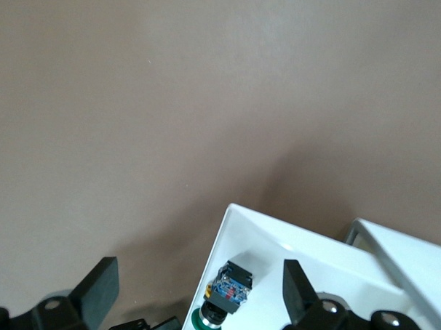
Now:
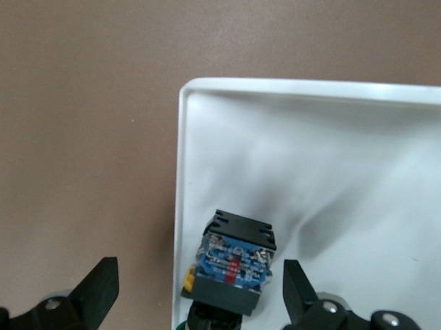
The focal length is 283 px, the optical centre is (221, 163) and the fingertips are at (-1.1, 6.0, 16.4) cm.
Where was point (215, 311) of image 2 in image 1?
[216, 308]
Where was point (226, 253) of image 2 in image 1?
[229, 285]
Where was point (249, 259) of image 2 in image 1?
[239, 290]
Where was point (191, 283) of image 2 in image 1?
[209, 293]
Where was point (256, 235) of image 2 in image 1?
[244, 279]
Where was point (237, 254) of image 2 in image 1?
[234, 287]
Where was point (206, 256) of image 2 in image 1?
[220, 284]
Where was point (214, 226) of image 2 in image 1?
[226, 272]
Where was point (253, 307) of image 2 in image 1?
[234, 311]
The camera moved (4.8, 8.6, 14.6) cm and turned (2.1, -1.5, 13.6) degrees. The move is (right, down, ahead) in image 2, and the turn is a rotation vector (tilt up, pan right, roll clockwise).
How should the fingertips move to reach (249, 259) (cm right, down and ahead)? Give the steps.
In image 1: (239, 290)
Lens distortion: small
Corrected for the turn = (239, 290) rotated by (-2.1, 1.5, -13.6) degrees = (278, 294)
Shift in y = 294 - 259 = 35 px
Pixels from centre = 294 - 163 = 131 px
Depth = (focal length * move down - pixels from centre * move ahead) / shift = (283 * 8.6 - 131 * 14.6) / 35 = (2433.8 - 1912.6) / 35 = 521.2 / 35 = 14.9 cm
Right of the camera = (x - centre x) * depth / focal length = (249 - 221) * 14.9 / 283 = 1.5 cm
Down from the camera = (y - centre y) * depth / focal length = (259 - 163) * 14.9 / 283 = 5.1 cm
Offset = (right, down, depth) - fingertips = (1.5, 5.1, 14.9) - (-1.1, 6.0, 16.4) = (2.6, -0.9, -1.5) cm
Between the fingers? maybe
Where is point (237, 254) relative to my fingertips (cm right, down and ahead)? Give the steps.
In image 1: (234, 287)
Lens distortion: small
Corrected for the turn = (234, 287) rotated by (-2.1, 1.5, -13.6) degrees = (272, 292)
Shift in y = 292 - 254 = 38 px
Pixels from centre = 292 - 163 = 129 px
Depth = (focal length * move down - pixels from centre * move ahead) / shift = (283 * 8.6 - 129 * 14.6) / 38 = (2433.8 - 1883.4) / 38 = 550.4 / 38 = 14.5 cm
Right of the camera = (x - centre x) * depth / focal length = (237 - 221) * 14.5 / 283 = 0.8 cm
Down from the camera = (y - centre y) * depth / focal length = (254 - 163) * 14.5 / 283 = 4.7 cm
Offset = (right, down, depth) - fingertips = (0.8, 4.7, 14.5) - (-1.1, 6.0, 16.4) = (1.9, -1.3, -1.9) cm
Between the fingers? maybe
